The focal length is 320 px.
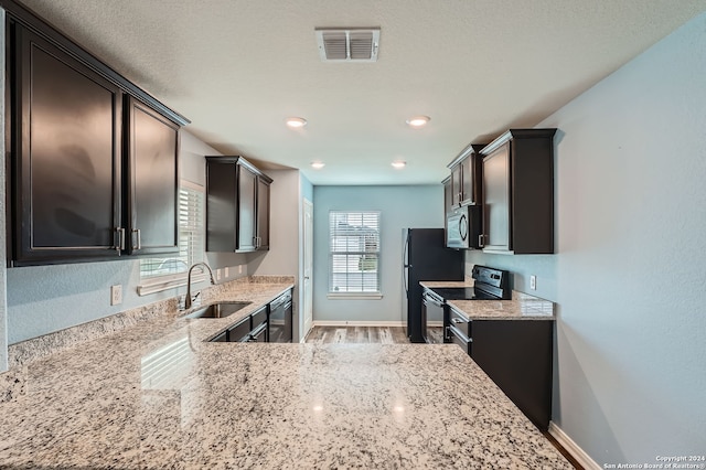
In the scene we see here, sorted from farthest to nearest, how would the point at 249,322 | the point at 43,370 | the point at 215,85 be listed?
the point at 249,322 > the point at 215,85 > the point at 43,370

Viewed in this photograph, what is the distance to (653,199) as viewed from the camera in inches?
61.4

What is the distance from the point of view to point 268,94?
6.64 ft

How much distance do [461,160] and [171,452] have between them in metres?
3.16

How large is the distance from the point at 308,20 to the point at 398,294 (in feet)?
14.8

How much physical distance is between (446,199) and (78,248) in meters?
3.68

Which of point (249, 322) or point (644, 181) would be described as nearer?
point (644, 181)

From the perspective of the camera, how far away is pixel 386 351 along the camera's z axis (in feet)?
5.02

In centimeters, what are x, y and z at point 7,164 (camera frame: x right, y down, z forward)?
(-115, -23, 107)

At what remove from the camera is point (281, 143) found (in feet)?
10.1

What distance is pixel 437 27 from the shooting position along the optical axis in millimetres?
1380

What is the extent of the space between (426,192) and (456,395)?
14.8ft

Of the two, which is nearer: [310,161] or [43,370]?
[43,370]

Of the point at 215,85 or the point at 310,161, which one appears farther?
the point at 310,161

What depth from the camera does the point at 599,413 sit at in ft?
6.20

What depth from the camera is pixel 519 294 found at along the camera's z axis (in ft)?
9.34

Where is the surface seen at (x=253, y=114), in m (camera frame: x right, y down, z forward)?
(-0.73, -0.88, 2.35)

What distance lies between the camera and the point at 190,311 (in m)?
2.52

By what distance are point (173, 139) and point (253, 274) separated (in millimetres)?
2407

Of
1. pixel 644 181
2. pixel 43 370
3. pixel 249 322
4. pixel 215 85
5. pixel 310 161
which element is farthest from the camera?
pixel 310 161

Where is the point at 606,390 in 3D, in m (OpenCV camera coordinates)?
(1.45, 0.89, 1.85)

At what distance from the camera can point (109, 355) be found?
4.84 feet

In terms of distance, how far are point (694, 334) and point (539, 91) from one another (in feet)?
4.84
